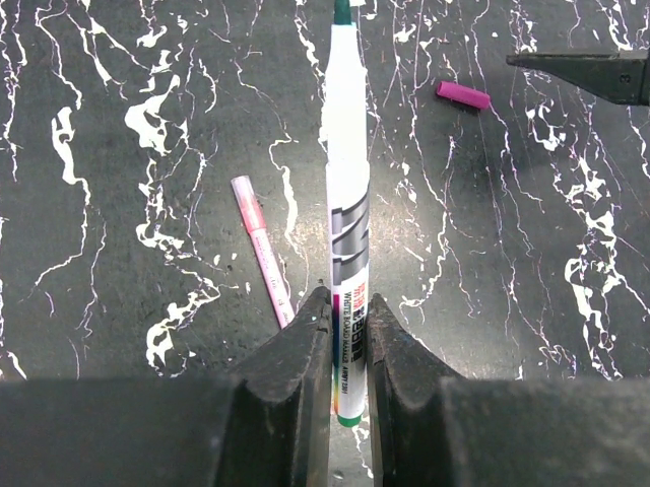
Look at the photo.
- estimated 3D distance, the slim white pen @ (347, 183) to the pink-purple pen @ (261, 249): 212 millimetres
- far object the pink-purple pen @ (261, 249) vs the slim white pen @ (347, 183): The pink-purple pen
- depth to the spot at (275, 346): 97 millimetres
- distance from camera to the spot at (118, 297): 296 millimetres
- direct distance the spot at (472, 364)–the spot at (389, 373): 274 millimetres
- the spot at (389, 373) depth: 79 millimetres
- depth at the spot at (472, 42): 357 millimetres
